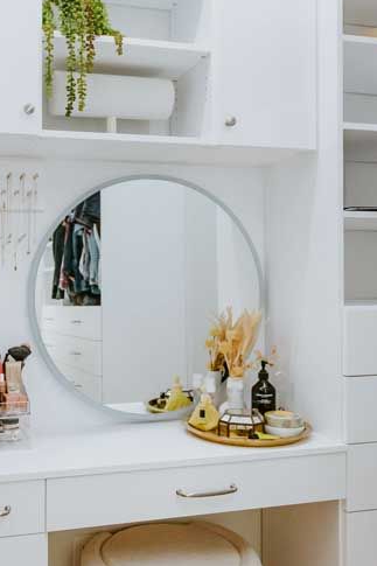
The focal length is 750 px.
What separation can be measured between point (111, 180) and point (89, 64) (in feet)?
1.38

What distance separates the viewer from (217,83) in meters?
2.20

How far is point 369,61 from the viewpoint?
2.41 m

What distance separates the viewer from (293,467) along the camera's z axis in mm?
2063

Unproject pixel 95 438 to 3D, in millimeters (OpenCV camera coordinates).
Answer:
(-284, 472, 2263)

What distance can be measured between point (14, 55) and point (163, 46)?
417mm

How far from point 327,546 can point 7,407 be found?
101 cm

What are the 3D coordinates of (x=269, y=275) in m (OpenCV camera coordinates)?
(0.28, -0.02, 2.63)

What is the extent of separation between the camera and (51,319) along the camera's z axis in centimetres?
237

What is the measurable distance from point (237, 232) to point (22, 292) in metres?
0.76

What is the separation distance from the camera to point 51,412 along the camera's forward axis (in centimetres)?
238

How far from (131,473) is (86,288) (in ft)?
2.33

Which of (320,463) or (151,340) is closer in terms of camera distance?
(320,463)

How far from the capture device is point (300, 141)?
2289 mm

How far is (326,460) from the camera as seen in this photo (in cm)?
209

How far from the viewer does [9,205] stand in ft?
7.77

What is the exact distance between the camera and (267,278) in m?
2.64

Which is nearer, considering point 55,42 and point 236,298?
point 55,42

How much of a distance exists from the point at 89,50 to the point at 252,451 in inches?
47.0

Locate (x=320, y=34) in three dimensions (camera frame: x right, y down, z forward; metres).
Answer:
(0.39, -0.74, 2.31)

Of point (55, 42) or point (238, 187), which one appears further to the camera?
point (238, 187)
